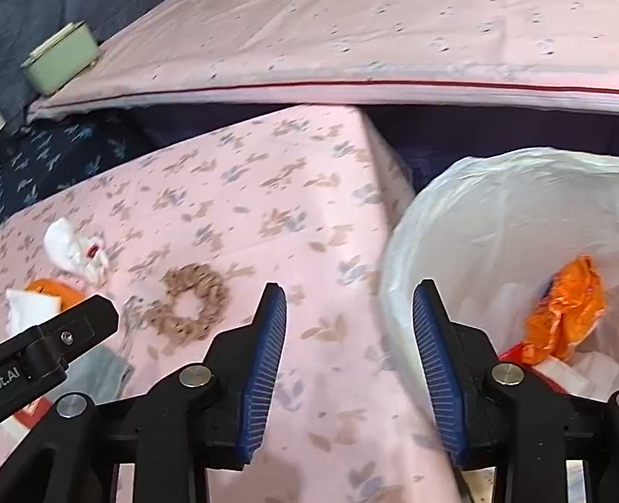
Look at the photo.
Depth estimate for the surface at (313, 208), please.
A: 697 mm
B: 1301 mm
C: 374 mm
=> C
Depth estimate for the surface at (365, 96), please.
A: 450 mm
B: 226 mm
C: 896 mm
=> A
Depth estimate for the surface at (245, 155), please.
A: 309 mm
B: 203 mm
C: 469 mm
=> C
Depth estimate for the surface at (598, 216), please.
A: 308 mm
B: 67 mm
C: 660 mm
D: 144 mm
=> A
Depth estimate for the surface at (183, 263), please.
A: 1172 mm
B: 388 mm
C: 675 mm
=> B
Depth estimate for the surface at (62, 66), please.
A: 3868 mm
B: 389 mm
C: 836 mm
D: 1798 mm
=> C
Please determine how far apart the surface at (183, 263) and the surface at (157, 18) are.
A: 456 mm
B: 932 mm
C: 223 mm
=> B
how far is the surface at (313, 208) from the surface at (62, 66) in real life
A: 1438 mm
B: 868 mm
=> B
